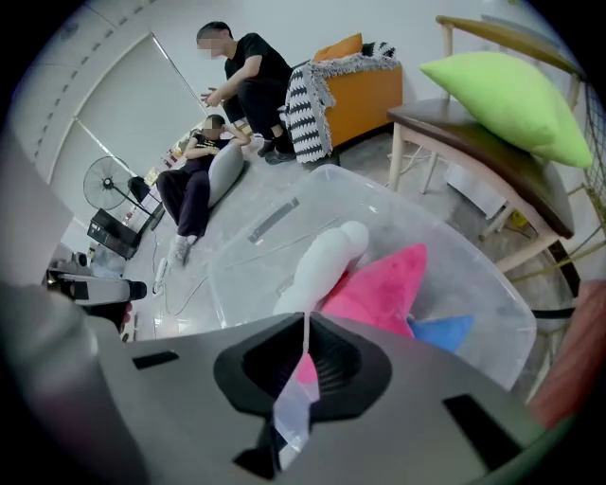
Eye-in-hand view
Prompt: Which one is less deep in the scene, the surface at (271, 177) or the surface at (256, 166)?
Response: the surface at (271, 177)

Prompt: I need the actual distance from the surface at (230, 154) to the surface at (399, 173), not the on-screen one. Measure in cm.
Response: approximately 126.7 cm

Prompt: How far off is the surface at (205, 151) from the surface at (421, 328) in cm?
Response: approximately 176.6 cm

